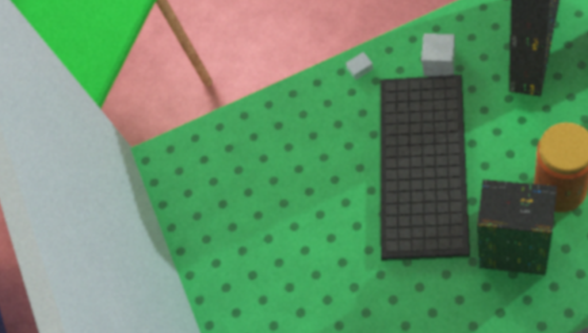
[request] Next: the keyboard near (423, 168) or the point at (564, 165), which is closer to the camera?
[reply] the point at (564, 165)
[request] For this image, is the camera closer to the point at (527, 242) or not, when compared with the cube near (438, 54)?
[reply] yes
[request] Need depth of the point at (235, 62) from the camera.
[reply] 2.59 m
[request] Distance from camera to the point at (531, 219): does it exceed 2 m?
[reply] no
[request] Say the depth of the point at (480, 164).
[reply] 1.36 m
